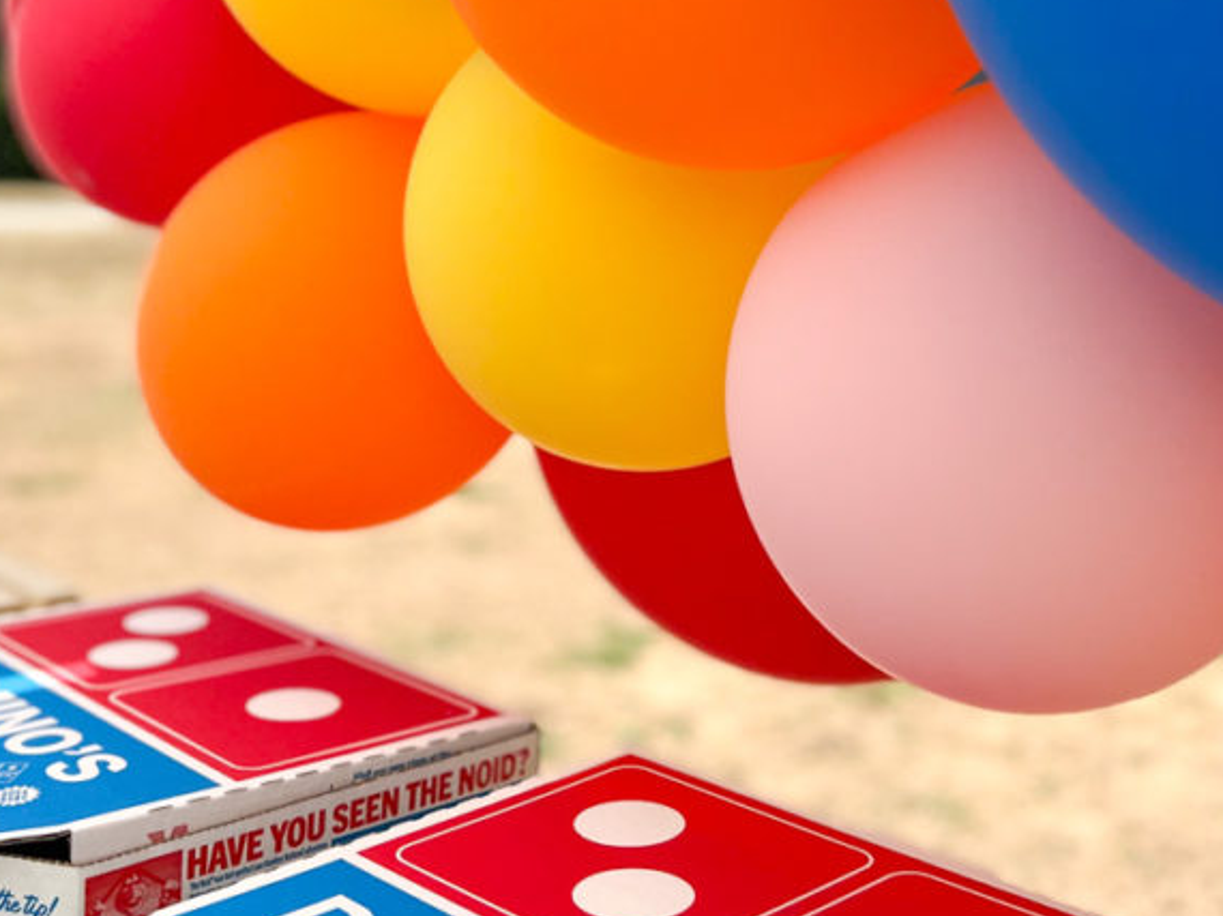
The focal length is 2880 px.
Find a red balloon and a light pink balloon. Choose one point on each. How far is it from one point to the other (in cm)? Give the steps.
Red balloon: at (698, 565), depth ≈ 145.0 cm
Light pink balloon: at (1015, 427), depth ≈ 107.6 cm
Gap across the image ≈ 13.0 cm
Depth gap = 145.0 − 107.6 = 37.4 cm
Total distance = √(gap across the image² + depth gap²) = √(13.0² + 37.4²) = 39.6 cm
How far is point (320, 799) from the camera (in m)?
1.441
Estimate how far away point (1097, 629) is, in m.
1.100
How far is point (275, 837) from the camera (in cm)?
142.5
